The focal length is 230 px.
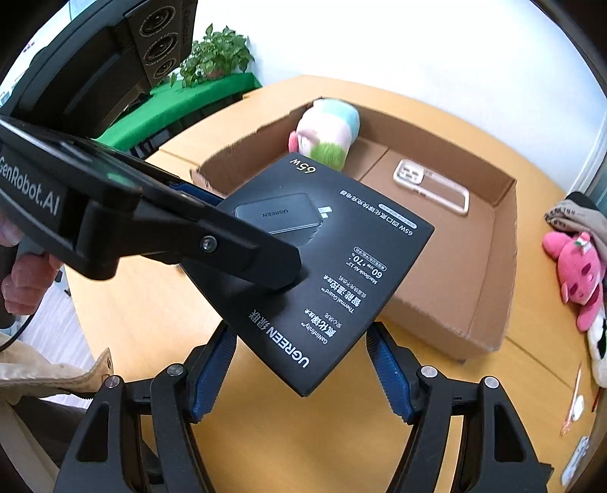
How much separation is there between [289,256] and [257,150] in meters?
0.350

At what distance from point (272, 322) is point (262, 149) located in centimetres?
36.7

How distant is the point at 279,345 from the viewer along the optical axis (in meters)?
0.079

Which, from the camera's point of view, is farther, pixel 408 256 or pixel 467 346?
pixel 467 346

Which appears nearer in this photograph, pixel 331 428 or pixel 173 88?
pixel 331 428

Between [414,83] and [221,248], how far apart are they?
0.925 meters

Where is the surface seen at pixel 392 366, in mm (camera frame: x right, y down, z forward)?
(35, 39, 76)

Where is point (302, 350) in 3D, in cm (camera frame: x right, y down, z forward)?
(0.1, 3.1, 7.7)

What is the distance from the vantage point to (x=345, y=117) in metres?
0.340

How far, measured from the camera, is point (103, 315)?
0.838 ft

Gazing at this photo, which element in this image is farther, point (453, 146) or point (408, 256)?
point (453, 146)

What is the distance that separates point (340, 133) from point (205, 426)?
42.4 centimetres

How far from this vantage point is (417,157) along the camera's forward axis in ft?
1.207

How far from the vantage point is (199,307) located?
0.257 m

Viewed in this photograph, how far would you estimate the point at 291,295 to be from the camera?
86 millimetres

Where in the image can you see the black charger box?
(326, 262)

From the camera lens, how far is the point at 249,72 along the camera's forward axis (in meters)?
0.933

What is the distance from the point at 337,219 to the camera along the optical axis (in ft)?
0.321
